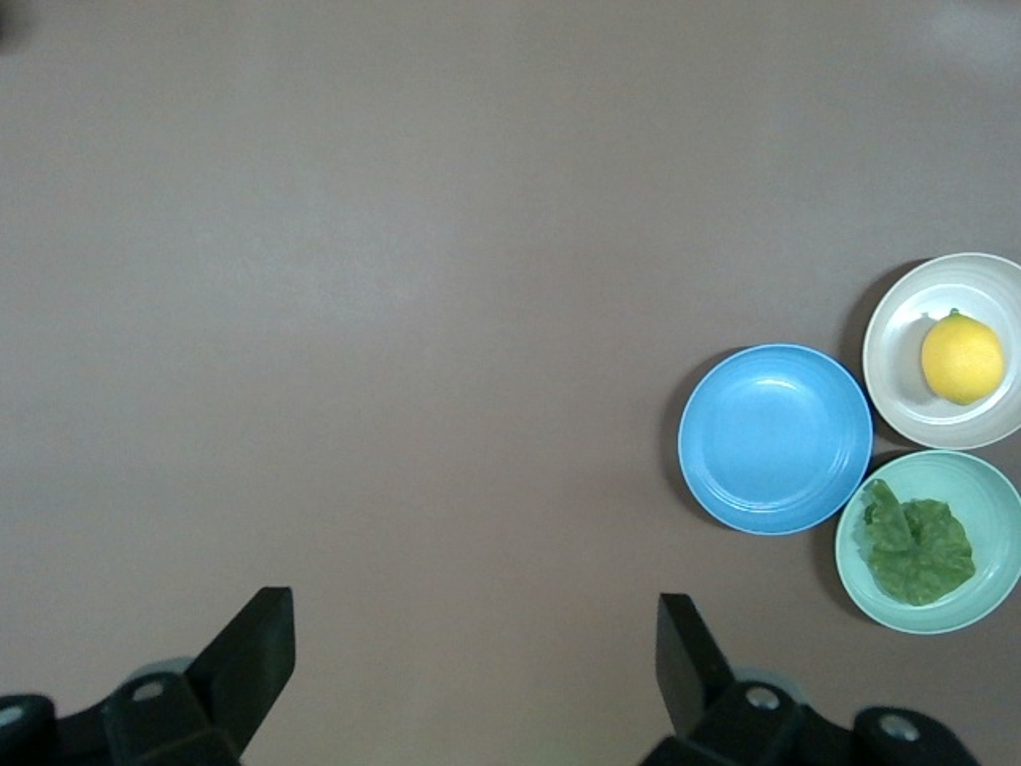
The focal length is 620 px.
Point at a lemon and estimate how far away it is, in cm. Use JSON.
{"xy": [962, 359], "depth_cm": 58.6}
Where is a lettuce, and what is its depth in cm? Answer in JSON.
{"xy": [914, 544], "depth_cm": 64.7}
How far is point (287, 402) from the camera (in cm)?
65.7
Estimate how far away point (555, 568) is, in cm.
67.2
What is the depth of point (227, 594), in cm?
68.3
